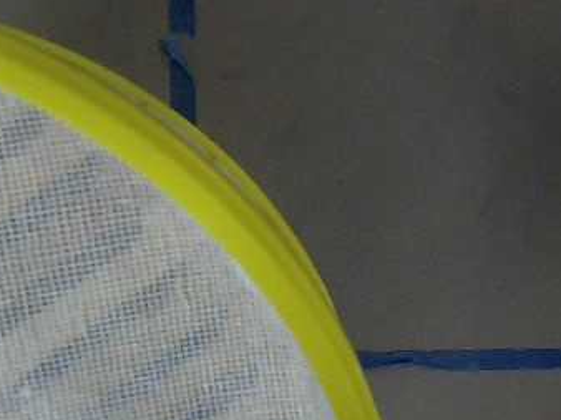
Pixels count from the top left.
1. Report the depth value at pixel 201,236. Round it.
6 inches
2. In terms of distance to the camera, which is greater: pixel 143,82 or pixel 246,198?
pixel 143,82
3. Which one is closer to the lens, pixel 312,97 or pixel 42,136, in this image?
pixel 42,136
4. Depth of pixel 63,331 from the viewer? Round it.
6 inches
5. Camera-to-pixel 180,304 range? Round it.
6 inches
